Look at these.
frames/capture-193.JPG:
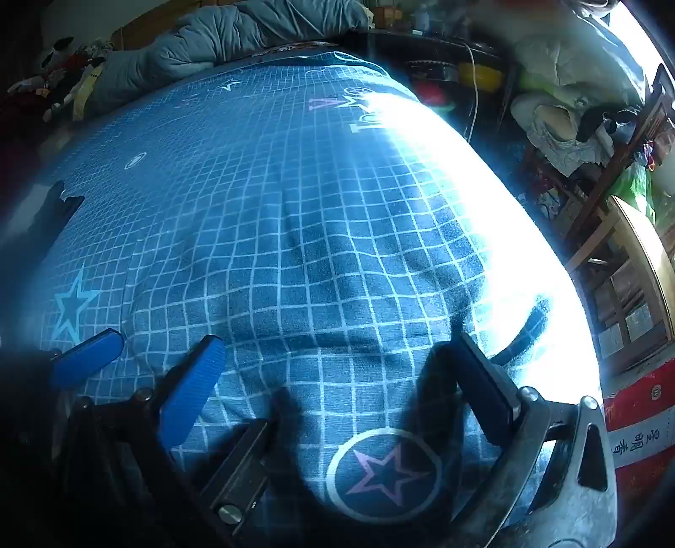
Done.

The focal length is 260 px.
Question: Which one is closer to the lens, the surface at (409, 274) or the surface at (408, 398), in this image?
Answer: The surface at (408, 398)

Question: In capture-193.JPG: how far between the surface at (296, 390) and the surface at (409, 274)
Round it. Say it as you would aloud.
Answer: Three inches

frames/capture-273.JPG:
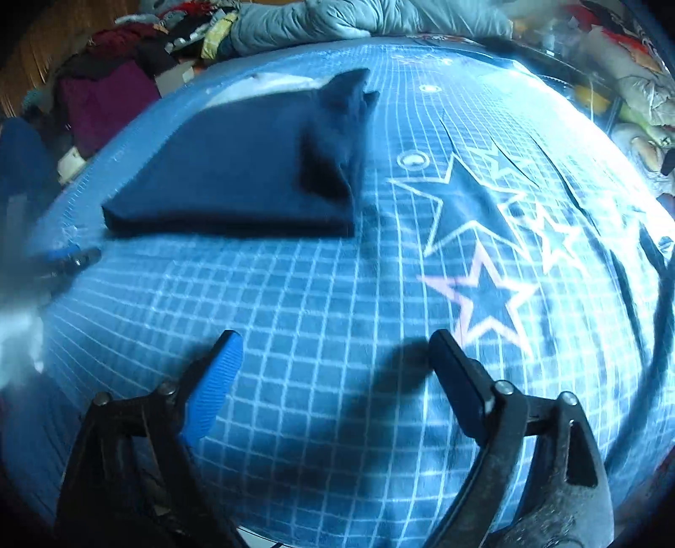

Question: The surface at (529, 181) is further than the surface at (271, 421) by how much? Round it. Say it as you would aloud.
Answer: Three inches

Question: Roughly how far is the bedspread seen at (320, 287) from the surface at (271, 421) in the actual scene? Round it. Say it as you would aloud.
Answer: Three inches

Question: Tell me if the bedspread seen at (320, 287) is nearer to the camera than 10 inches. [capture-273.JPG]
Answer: Yep

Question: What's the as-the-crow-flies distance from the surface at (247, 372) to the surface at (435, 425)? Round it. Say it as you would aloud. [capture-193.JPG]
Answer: Three inches

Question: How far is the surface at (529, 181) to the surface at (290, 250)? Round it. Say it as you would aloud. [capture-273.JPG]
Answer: Nine inches

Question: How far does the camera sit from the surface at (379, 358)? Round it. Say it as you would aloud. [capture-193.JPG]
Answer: Four inches

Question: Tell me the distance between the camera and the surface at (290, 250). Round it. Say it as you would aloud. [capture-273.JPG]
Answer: Seven inches

